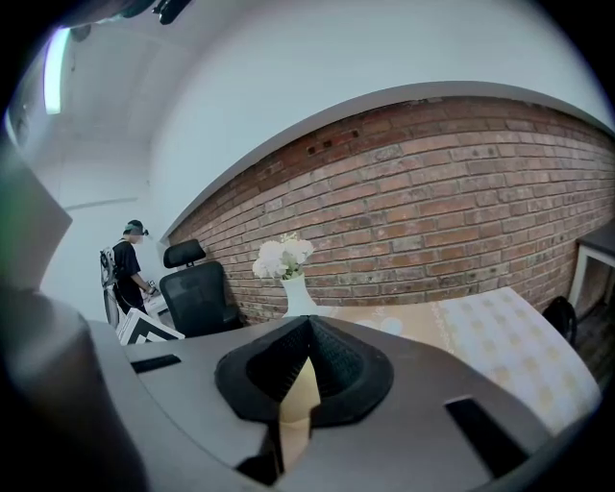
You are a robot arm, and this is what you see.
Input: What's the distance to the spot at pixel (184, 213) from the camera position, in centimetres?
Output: I'd estimate 100.8 centimetres.
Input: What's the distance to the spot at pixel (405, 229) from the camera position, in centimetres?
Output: I'd estimate 48.9 centimetres.
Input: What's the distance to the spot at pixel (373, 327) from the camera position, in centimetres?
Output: I'd estimate 35.7 centimetres.
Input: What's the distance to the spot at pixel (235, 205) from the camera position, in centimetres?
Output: I'd estimate 84.2 centimetres.
